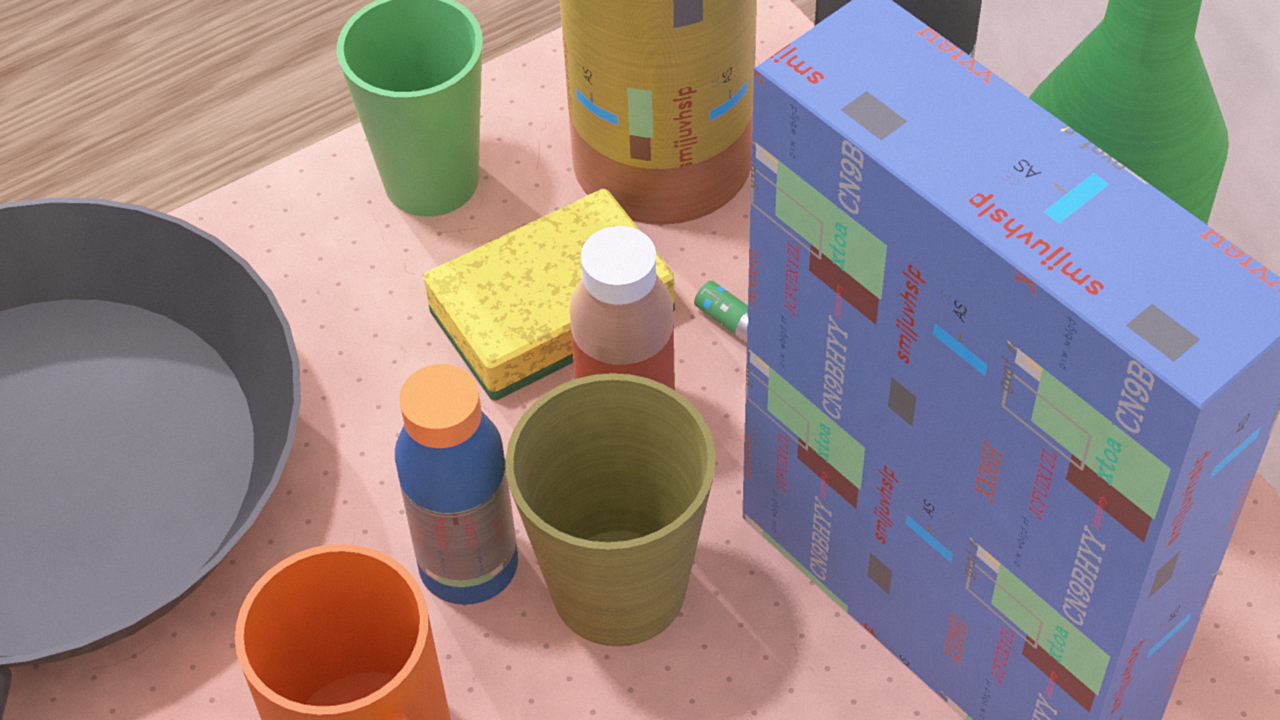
Of the spot at pixel (929, 430) and the sponge @ (522, 295), the lower depth value goes to the spot at pixel (929, 430).
Of the cup @ (613, 491) and the spot at pixel (1135, 675), the lower depth value goes to the spot at pixel (1135, 675).
Of the bottle @ (455, 487) and the spot at pixel (822, 26), the lower depth value goes to the spot at pixel (822, 26).
Of the spot at pixel (916, 23) and the spot at pixel (632, 61), the lower depth value goes to the spot at pixel (916, 23).
Of the spot at pixel (965, 610) and the spot at pixel (30, 61), the lower depth value goes to the spot at pixel (965, 610).
